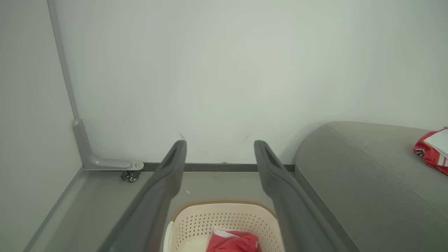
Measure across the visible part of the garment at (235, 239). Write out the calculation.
True size ≈ 13.4 cm
Opposite edges: (210, 239), (257, 239)
Size in the image = 257 − 210 = 47 px
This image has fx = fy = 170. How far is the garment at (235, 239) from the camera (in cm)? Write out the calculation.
Depth = focal length × true size / size in the image = 170 × 13.4 / 47 = 48.5 cm
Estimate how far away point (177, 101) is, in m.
0.577
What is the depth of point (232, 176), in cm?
75.8
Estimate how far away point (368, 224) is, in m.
0.432
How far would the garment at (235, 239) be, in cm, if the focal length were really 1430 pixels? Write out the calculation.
Depth = focal length × true size / size in the image = 1430 × 13.4 / 47 = 407.7 cm
